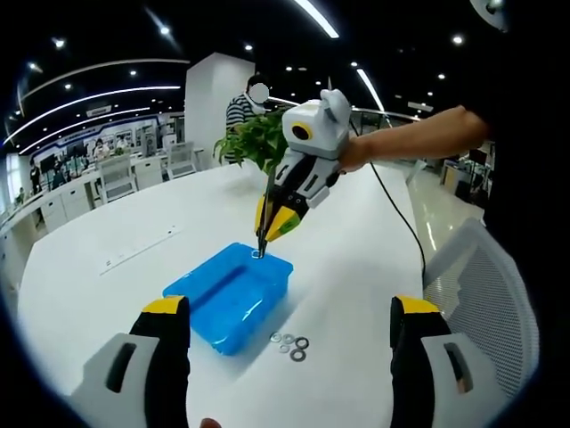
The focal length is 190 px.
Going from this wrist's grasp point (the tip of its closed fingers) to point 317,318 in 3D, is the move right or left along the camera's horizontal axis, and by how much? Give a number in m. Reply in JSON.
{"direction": "right", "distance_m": 0.038}

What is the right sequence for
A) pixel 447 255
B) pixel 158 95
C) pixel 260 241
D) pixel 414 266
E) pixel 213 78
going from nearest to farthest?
pixel 260 241 < pixel 447 255 < pixel 414 266 < pixel 213 78 < pixel 158 95

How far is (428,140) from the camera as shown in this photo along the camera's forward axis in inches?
8.69

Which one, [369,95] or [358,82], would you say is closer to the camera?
[358,82]

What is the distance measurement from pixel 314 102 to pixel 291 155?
85mm

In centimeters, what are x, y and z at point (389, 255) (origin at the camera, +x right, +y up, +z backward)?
(23.2, -9.3, -38.3)

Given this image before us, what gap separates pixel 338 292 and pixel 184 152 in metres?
2.896

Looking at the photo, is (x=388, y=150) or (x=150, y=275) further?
(x=150, y=275)

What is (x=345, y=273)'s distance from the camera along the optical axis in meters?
0.337

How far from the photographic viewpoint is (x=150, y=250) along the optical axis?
0.357 m

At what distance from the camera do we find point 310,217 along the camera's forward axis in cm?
55.5

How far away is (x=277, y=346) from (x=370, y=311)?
15.2 centimetres

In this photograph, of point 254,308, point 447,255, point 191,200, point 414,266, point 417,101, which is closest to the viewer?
point 254,308

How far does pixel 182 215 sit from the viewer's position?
532mm

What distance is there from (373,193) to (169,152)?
264.8cm

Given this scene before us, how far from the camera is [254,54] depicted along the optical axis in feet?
8.562

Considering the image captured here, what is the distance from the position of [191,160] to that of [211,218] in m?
2.538

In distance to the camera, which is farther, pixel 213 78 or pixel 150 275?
pixel 213 78

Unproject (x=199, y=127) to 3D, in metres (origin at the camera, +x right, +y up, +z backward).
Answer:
(-1.608, 1.572, -2.869)

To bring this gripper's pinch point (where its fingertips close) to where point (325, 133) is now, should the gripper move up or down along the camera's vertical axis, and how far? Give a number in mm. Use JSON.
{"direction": "up", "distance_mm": 150}

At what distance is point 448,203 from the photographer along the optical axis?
3.169m

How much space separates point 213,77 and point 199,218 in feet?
10.476

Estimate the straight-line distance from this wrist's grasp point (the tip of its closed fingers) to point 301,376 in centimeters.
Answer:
14.0

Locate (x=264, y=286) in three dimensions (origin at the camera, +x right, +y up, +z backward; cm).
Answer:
(-4.2, -12.1, -30.0)

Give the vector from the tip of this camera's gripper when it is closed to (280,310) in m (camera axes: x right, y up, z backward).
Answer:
(-0.017, -0.085, -0.142)

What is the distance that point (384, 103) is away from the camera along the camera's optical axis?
446.9 cm

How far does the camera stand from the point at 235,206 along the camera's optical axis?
61.1 cm
